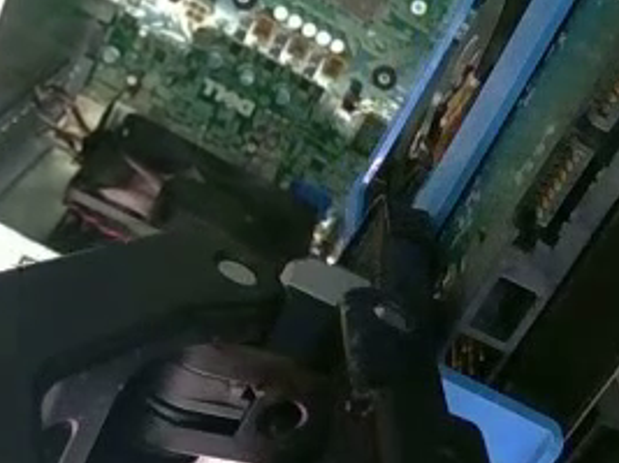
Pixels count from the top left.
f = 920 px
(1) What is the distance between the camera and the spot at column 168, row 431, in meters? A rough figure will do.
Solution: 0.10 meters
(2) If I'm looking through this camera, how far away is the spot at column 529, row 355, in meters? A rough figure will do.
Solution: 0.12 meters
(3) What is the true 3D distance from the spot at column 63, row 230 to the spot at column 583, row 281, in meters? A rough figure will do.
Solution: 0.26 meters
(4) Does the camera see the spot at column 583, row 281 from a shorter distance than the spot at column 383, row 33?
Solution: yep
